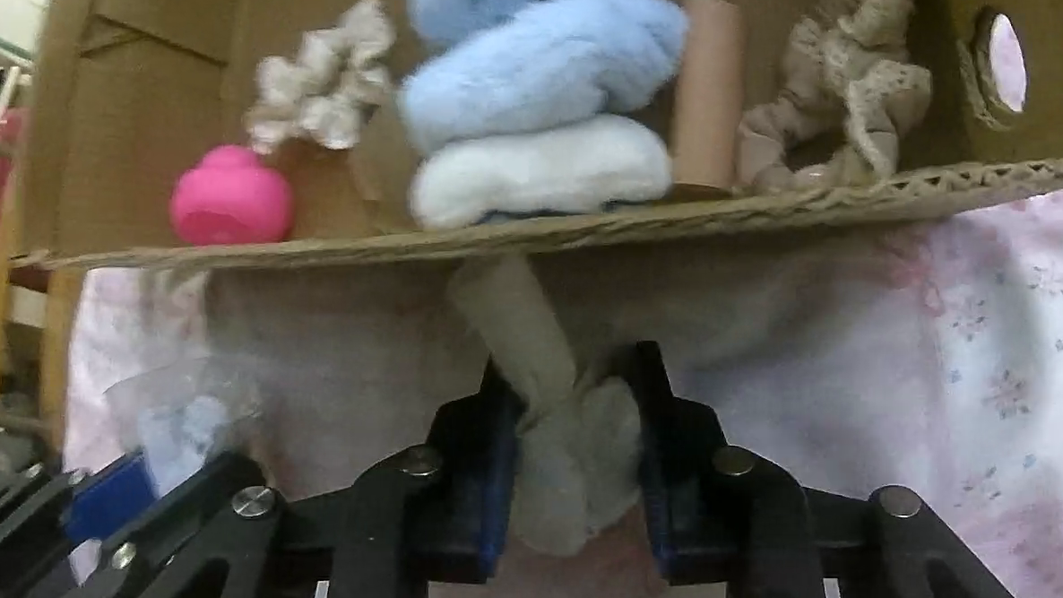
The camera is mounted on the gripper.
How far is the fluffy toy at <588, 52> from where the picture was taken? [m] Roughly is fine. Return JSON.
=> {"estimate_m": 0.11}
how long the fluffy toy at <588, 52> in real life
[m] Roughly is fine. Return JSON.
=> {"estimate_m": 0.07}
